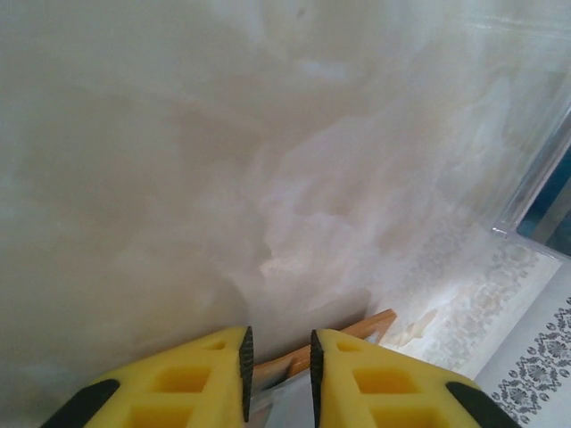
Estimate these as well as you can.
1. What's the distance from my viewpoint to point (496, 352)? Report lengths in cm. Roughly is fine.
About 69 centimetres from the camera.
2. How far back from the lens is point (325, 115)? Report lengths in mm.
The depth is 75 millimetres.
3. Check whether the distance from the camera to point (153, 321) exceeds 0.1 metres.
no
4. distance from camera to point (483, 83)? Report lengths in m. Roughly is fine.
The depth is 0.11 metres.
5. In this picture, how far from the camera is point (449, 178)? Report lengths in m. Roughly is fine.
I'd say 0.13 metres.
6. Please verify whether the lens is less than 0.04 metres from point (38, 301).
no
